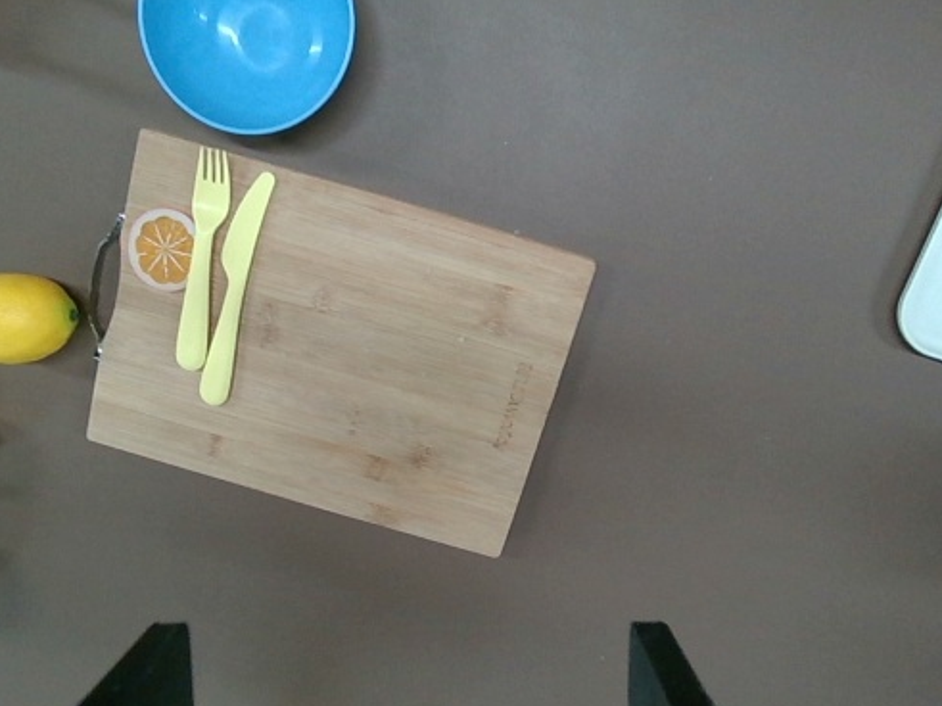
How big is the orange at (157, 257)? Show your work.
True span ≈ 5.5 cm
Opposite edges: (152, 285), (167, 210)
Span in the image = √((167 − 152)² + (285 − 210)²) = 76 px
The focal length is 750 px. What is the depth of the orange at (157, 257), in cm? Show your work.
Distance from the camera = focal length × true span ÷ span in the image = 750 × 5.5 ÷ 76 = 54.3 cm
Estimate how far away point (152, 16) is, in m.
0.47
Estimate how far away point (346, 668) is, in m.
0.61
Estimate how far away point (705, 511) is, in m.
0.57
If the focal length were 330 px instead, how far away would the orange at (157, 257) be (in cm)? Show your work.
Distance from the camera = focal length × true span ÷ span in the image = 330 × 5.5 ÷ 76 = 23.9 cm
